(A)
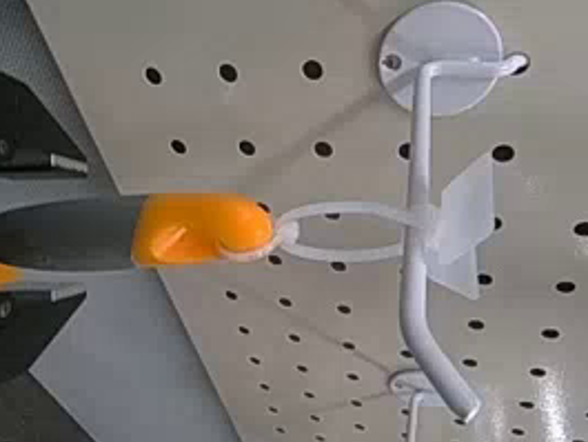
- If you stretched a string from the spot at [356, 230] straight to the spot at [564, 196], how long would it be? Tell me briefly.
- Roughly 2.8 in in a straight line.
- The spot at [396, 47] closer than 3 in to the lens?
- no
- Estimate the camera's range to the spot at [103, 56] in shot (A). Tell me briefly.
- Its depth is about 6.6 in.
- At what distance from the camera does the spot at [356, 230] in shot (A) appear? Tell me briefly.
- Somewhere near 7.4 in.
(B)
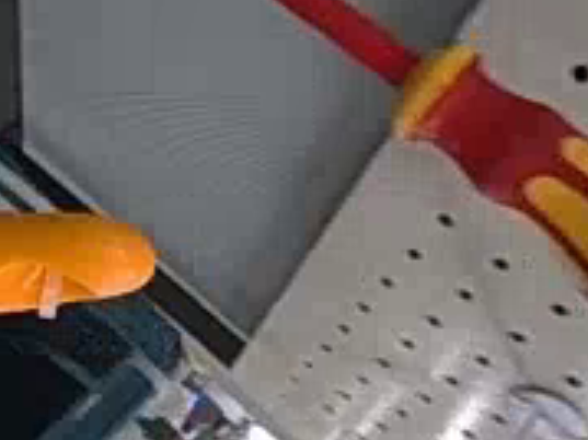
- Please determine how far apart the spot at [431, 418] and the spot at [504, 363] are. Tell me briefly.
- 3.1 in
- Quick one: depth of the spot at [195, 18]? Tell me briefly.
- Roughly 14.6 in from the viewpoint.
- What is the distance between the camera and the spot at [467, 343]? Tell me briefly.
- I'd say 13.8 in.
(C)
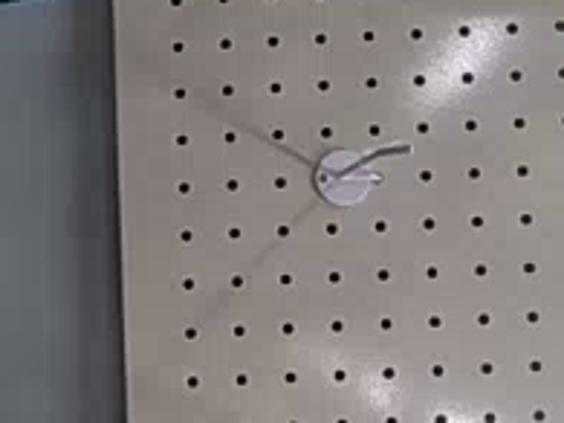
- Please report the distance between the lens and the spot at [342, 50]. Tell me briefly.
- 15.6 in from the camera.
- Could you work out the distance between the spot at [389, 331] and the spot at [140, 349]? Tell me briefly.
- Just about 5.8 in.
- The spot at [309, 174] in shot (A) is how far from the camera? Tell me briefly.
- The depth is 7.0 in.
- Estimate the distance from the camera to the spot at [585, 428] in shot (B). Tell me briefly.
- Depth: 13.3 in.
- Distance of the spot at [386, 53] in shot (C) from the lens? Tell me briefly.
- Somewhere near 15.7 in.
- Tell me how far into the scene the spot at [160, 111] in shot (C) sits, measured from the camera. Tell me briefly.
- Somewhere near 15.0 in.
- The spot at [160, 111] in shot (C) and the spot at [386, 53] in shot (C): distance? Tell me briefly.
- Best guess: 5.5 in.
